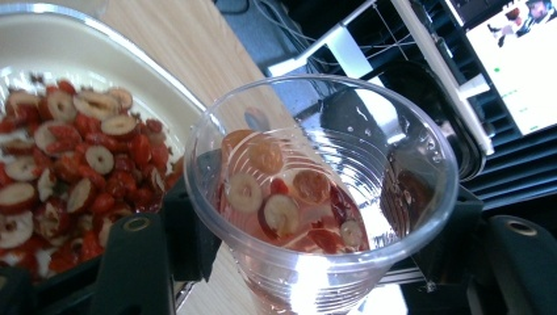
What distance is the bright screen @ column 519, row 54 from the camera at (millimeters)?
I'd say 1445 mm.

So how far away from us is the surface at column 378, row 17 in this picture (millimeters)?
Somewhere near 1708 mm.

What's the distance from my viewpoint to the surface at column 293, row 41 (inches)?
78.5 in from the camera.

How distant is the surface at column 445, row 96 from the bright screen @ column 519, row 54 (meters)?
Just about 1.071 m.

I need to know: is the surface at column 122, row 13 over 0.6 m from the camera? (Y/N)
N

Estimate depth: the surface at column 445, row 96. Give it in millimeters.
786 mm or so.

